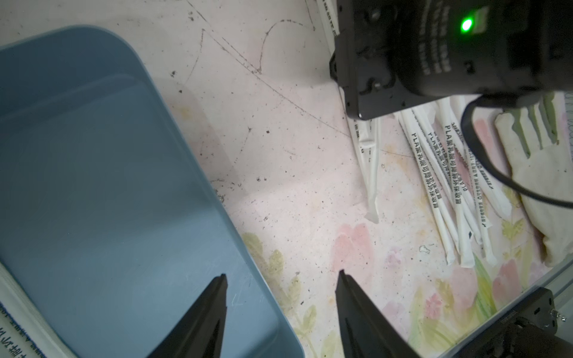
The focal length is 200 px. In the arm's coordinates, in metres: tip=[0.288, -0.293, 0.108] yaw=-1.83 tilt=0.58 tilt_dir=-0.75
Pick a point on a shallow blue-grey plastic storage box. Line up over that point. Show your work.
Shallow blue-grey plastic storage box: at (120, 236)
Spot straight below the gripper: (254, 239)
Gap right in the image ≈ -0.100 m
Gap up in the image ≈ 0.011 m
Image right, in the arm's axes = (cos(yaw), sin(yaw)) = (cos(-1.83), sin(-1.83)) = (-0.256, -0.967)
Image up, in the arm's axes = (-sin(yaw), cos(yaw)) = (0.967, -0.256)
Move = gap right · image right + gap up · image up = -0.100 · (-0.256, -0.967) + 0.011 · (0.967, -0.256) = (0.036, 0.094) m
Target = tip + move = (0.288, -0.293) + (0.036, 0.094) = (0.324, -0.199) m
Distance to move = √(0.036² + 0.094²) = 0.101 m
Lined up to begin with (within 0.02 m)? 0.101 ≥ 0.02, so no
